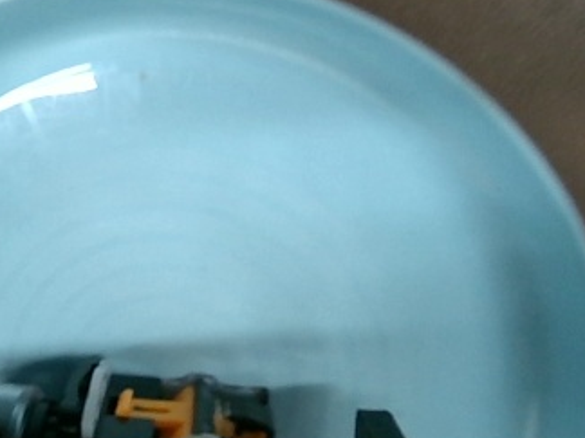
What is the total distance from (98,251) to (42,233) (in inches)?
0.52

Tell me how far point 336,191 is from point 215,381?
51mm

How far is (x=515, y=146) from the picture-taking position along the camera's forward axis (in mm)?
142

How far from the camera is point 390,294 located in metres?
0.158

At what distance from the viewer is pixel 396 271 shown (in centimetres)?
15.6

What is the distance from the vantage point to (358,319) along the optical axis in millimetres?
159

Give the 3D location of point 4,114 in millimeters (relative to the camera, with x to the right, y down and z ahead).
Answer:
(-62, -22, 142)

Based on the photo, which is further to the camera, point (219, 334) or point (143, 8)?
point (219, 334)

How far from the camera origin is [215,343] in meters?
0.159

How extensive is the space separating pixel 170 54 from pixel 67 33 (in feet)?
0.070

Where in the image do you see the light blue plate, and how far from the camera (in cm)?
(152,143), 14.7 cm

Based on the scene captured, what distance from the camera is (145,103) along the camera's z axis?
0.144 metres

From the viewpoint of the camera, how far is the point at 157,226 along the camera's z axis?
152 millimetres

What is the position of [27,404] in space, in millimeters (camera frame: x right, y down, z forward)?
(-55, 39, 141)

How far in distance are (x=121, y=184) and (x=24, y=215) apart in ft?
0.077

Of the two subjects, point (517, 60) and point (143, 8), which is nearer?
point (143, 8)

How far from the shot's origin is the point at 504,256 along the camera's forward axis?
153mm
